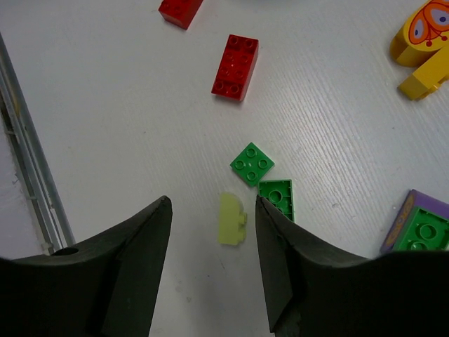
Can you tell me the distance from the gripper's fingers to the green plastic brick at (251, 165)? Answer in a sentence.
Distance from the claw tips to the green plastic brick at (251, 165) is estimated at 12.4 centimeters.

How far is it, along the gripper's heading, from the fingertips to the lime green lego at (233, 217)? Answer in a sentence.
The fingertips would come level with the lime green lego at (233, 217) after a forward move of 4.8 centimeters.

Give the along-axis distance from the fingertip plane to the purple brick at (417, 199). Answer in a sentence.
The purple brick at (417, 199) lies ahead of the gripper tips, along the gripper axis, by 5.0 centimeters.

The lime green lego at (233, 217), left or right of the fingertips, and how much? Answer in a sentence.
In the left-right direction, the lime green lego at (233, 217) is displaced from the claw by 1.4 centimeters right.

